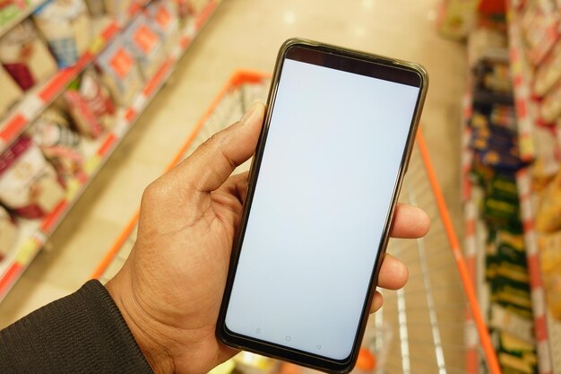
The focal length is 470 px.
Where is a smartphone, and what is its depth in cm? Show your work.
Pixel: (319, 203)
Opposite edges: (281, 359), (357, 52)
Apparent size = √((357 − 281)² + (359 − 52)²) = 316 px
Real size ≈ 15.7 cm
Depth = focal length × real size / apparent size = 470 × 15.7 / 316 = 23.4 cm
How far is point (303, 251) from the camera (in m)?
0.24
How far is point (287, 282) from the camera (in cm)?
23.5
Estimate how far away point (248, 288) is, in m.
0.23
